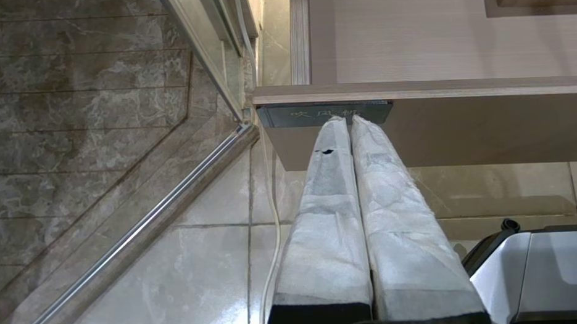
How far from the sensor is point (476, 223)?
2.066ft

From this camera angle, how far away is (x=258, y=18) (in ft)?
2.283

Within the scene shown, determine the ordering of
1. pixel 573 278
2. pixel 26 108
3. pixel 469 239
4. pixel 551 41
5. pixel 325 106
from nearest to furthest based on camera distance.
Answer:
pixel 325 106
pixel 573 278
pixel 551 41
pixel 469 239
pixel 26 108

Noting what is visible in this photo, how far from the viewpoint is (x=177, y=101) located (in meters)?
0.691

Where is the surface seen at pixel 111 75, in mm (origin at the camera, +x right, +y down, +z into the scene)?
(-305, -150, 707)

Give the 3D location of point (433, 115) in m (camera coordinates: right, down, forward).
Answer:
(0.102, -0.033, 0.277)

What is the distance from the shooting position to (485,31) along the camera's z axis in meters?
0.449

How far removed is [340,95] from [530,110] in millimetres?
135

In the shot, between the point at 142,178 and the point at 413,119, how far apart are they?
1.631ft

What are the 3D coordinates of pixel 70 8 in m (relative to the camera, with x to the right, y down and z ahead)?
(-0.397, -0.281, 0.744)

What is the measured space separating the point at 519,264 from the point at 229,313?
16.00 inches

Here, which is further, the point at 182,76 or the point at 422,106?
the point at 182,76

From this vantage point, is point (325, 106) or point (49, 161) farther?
point (49, 161)

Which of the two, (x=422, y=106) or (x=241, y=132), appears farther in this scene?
(x=241, y=132)

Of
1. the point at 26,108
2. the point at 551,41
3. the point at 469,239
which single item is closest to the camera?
the point at 551,41

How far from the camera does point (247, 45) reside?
66.8 centimetres

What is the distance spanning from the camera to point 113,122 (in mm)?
682

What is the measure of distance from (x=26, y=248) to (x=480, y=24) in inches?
28.22

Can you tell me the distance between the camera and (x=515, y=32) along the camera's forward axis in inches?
17.56

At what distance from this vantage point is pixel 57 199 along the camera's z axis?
0.653 m

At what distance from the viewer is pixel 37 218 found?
650 mm

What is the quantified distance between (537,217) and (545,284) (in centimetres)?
25.9

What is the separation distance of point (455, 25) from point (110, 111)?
552mm
